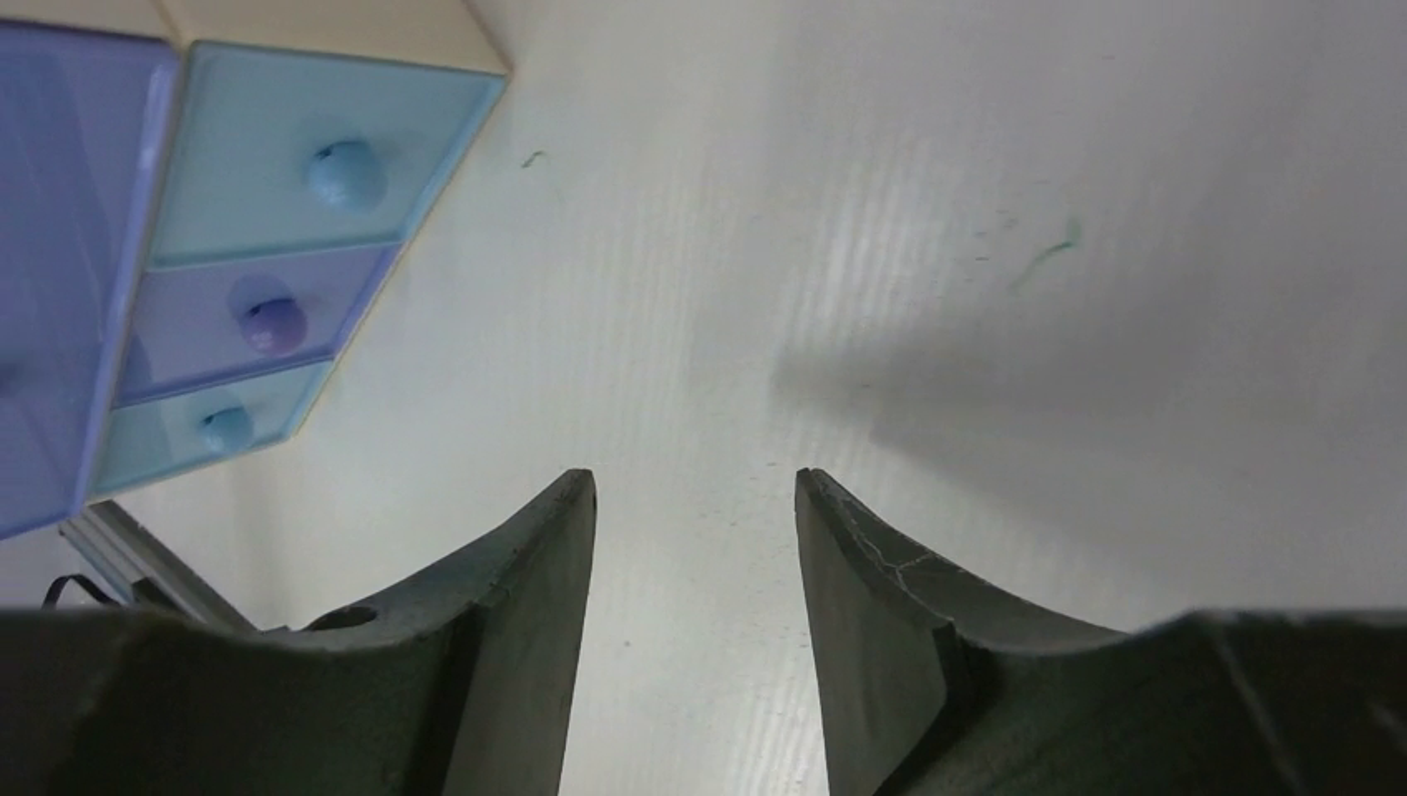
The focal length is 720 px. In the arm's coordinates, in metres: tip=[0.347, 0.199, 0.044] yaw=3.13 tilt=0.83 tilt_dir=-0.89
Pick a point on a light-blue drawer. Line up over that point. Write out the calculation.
Light-blue drawer: pixel (178, 431)
Spot straight below the gripper: (774, 436)
Offset right in the image ≈ -0.218 m
Offset up in the image ≈ -0.026 m
Image right, in the arm's axes = (cos(yaw), sin(yaw)) = (cos(3.13), sin(3.13)) = (-1.000, 0.012)
Image up, in the arm's axes = (-sin(yaw), cos(yaw)) = (-0.012, -1.000)
Move = offset right × image right + offset up × image up = -0.218 × (-1.000, 0.012) + (-0.026) × (-0.012, -1.000) = (0.218, 0.023) m
Goal = tip + move = (0.347, 0.199) + (0.218, 0.023) = (0.565, 0.222) m
Length of the move = √(0.218² + 0.023²) = 0.219 m
Lined up before the move (within 0.02 m)? 0.219 ≥ 0.02, so no
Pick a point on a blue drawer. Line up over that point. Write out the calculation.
Blue drawer: pixel (85, 82)
Spot straight below the gripper: (774, 436)
Offset right in the image ≈ -0.088 m
Offset up in the image ≈ 0.077 m
Image right, in the arm's axes = (cos(yaw), sin(yaw)) = (cos(3.13), sin(3.13)) = (-1.000, 0.012)
Image up, in the arm's axes = (-sin(yaw), cos(yaw)) = (-0.012, -1.000)
Move = offset right × image right + offset up × image up = -0.088 × (-1.000, 0.012) + 0.077 × (-0.012, -1.000) = (0.087, -0.078) m
Goal = tip + move = (0.347, 0.199) + (0.087, -0.078) = (0.434, 0.121) m
Length of the move = √(0.087² + (-0.078)²) = 0.117 m
Lined up before the move (within 0.02 m)? 0.117 ≥ 0.02, so no
